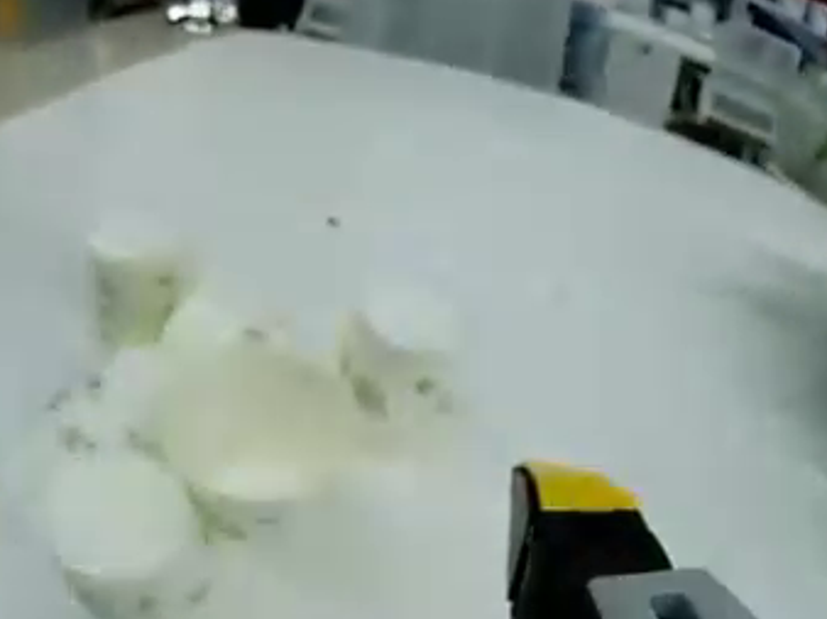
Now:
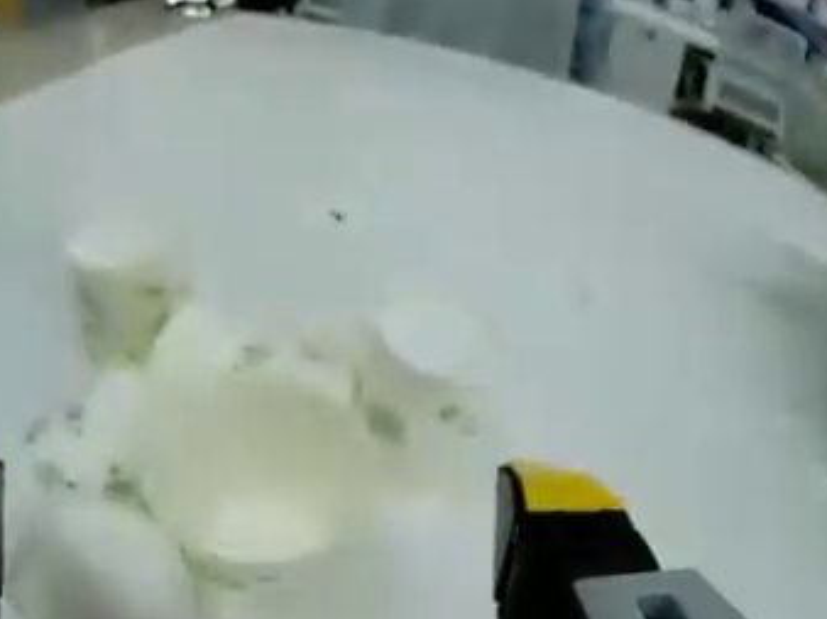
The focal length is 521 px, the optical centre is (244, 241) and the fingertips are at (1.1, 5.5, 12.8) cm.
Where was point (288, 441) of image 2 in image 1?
[282, 408]
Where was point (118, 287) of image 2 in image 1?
[136, 276]
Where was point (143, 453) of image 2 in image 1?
[155, 418]
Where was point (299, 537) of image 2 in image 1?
[292, 484]
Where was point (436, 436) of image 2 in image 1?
[413, 407]
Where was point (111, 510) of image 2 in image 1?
[127, 462]
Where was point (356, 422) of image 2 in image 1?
[343, 392]
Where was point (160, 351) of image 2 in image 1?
[168, 334]
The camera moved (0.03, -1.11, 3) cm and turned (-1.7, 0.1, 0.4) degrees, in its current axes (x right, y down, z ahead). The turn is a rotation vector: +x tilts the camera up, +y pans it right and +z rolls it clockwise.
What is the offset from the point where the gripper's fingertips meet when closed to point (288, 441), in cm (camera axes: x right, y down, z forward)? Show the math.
In image 1: (282, 408)
Lens distortion: too large to triangulate
Depth by eye ≈ 19.1 cm
Right of the camera ≈ 1.7 cm
Down from the camera ≈ 7.7 cm
From the fingertips = (right, down, depth) - fingertips = (1.7, 7.7, 19.1) - (1.1, 5.5, 12.8) = (0.6, 2.2, 6.3) cm
Would closing now pinch that exact spot? no
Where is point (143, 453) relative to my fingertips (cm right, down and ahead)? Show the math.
In image 1: (155, 418)
Lens distortion: too large to triangulate
Depth by eye ≈ 17.7 cm
Right of the camera ≈ -3.7 cm
Down from the camera ≈ 7.8 cm
From the fingertips = (right, down, depth) - fingertips = (-3.7, 7.8, 17.7) - (1.1, 5.5, 12.8) = (-4.8, 2.3, 4.9) cm
Would closing now pinch that exact spot? no
